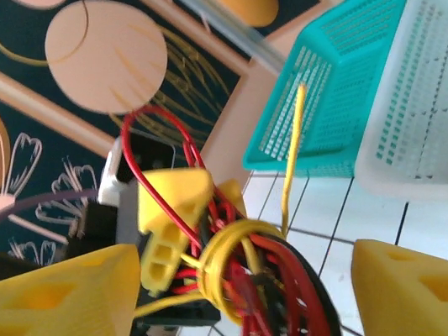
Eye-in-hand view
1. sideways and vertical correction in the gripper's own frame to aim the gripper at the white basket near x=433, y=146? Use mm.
238 mm right, then 117 mm down
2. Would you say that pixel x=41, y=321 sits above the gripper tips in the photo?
no
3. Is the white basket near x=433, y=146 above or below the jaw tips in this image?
above
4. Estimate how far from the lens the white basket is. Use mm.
approximately 404 mm
